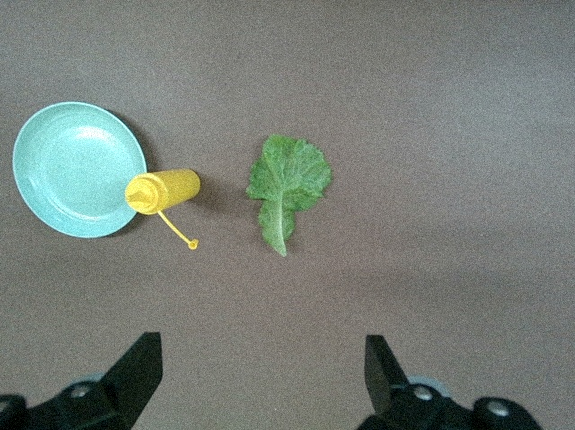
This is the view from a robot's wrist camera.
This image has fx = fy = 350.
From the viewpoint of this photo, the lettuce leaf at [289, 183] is 20 in away.
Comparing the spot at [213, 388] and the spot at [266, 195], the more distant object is the spot at [213, 388].
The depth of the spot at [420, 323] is 22 in.
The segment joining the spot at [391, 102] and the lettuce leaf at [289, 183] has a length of 7 in.
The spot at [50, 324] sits 23 in from the camera.
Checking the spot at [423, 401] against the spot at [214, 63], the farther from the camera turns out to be the spot at [214, 63].
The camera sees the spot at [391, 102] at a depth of 20 in.
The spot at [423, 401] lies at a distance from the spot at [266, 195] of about 17 in.
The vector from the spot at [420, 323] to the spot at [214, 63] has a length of 20 in.
